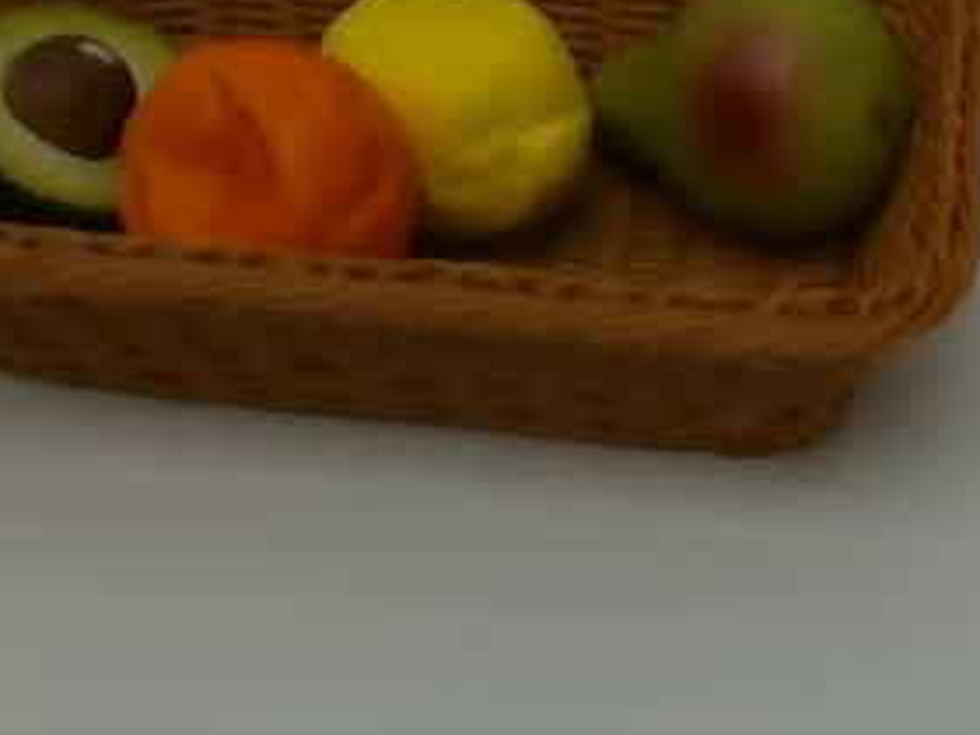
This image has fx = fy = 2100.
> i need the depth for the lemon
0.548 meters
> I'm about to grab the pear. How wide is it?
0.072 meters
